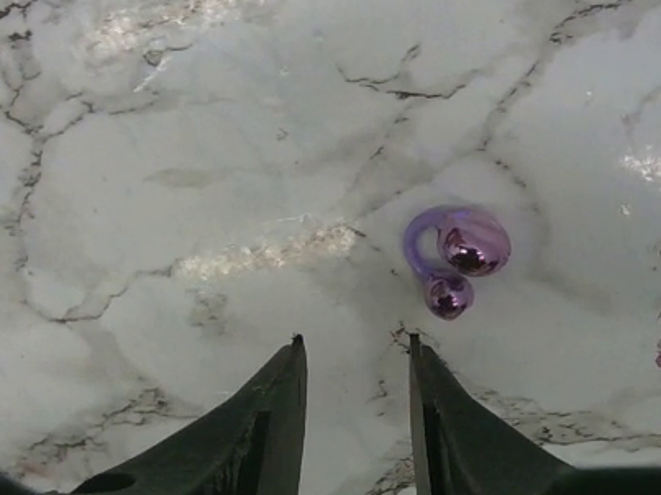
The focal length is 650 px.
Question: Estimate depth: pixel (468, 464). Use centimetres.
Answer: About 7.9 cm from the camera.

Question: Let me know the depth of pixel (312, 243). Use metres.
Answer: Roughly 0.178 m.

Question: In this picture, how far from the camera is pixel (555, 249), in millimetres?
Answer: Maybe 161 mm.

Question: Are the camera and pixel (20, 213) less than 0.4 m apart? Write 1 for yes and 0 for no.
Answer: 1

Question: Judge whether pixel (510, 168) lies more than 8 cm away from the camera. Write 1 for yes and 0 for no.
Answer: 1

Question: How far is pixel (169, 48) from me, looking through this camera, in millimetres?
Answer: It's 168 mm away.

